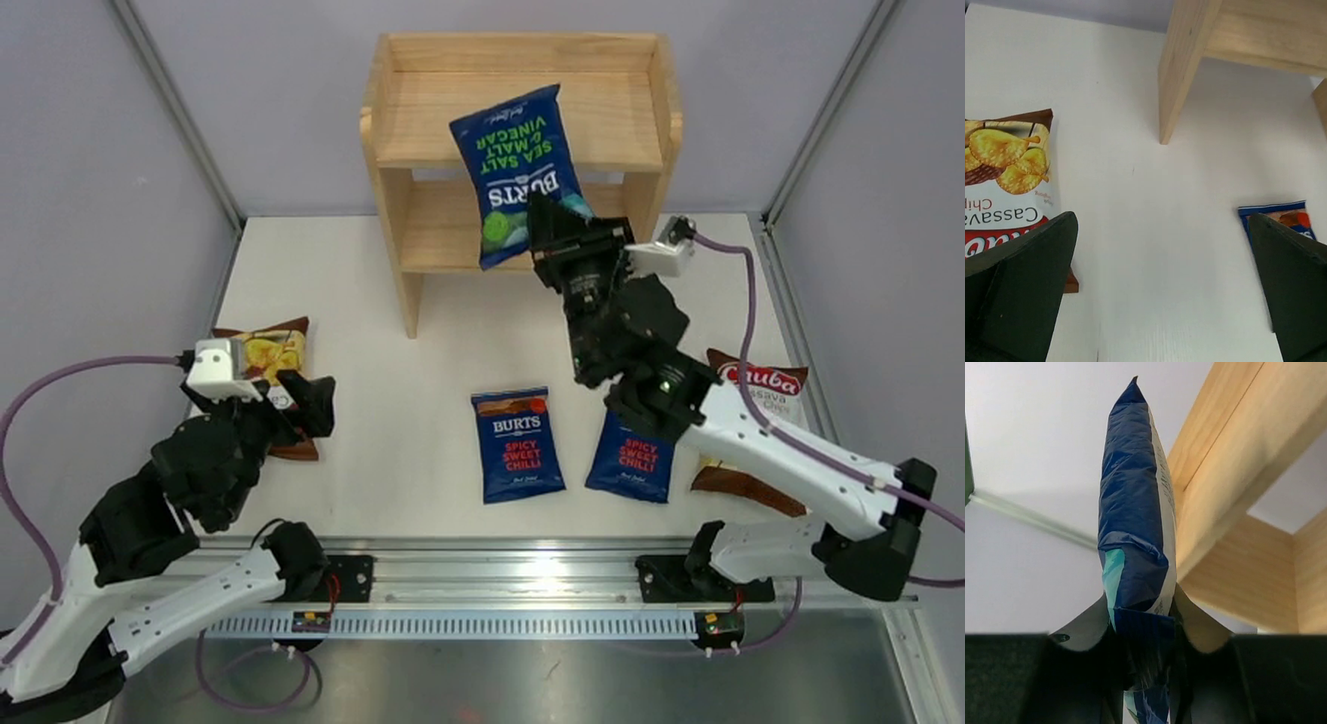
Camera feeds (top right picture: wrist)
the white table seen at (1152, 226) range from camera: 47 centimetres
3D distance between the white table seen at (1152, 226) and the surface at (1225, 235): 12 centimetres
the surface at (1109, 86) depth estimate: 59 centimetres
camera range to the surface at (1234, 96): 64 centimetres
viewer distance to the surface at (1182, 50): 43 centimetres
